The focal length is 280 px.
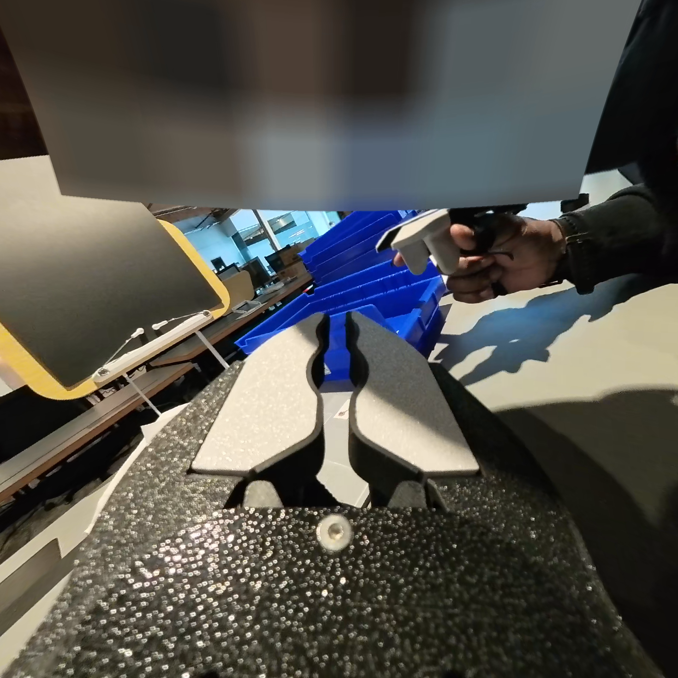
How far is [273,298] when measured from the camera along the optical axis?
2.106 m

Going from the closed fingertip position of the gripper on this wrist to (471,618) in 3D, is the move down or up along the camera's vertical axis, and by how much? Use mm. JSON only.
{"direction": "down", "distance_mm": 50}

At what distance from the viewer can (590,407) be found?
205 mm

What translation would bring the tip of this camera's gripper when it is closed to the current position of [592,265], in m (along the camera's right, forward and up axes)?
(0.250, 0.137, 0.061)

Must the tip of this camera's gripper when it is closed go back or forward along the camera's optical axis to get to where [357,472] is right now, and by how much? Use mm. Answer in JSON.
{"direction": "back", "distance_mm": 68}

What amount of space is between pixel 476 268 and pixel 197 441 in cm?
30.8

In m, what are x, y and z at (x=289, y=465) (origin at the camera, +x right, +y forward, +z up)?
(-0.012, 0.068, -0.030)

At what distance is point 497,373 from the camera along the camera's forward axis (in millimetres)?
279

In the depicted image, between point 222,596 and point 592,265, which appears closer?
point 222,596

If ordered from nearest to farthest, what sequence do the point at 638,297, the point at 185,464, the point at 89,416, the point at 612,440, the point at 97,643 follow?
1. the point at 97,643
2. the point at 185,464
3. the point at 612,440
4. the point at 638,297
5. the point at 89,416

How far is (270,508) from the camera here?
0.053 meters

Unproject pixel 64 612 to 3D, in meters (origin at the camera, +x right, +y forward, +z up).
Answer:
(-0.042, 0.043, -0.042)

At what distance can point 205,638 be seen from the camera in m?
0.038

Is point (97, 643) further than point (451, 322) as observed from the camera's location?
No

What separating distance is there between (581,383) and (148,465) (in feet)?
0.936

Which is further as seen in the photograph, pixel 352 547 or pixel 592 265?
pixel 592 265

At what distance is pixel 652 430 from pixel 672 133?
0.811 ft

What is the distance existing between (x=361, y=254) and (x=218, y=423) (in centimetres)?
68.9

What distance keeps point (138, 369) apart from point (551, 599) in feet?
12.182

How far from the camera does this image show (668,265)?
28.2 cm

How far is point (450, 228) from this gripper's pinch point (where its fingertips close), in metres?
0.177

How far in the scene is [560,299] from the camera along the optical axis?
1.114ft

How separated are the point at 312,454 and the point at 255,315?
6.384 feet

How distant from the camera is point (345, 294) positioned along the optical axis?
22.31 inches

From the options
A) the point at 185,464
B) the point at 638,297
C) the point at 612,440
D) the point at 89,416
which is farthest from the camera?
the point at 89,416

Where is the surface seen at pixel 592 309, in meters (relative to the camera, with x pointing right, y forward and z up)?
(0.266, 0.299, 0.031)

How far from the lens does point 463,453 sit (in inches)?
2.61
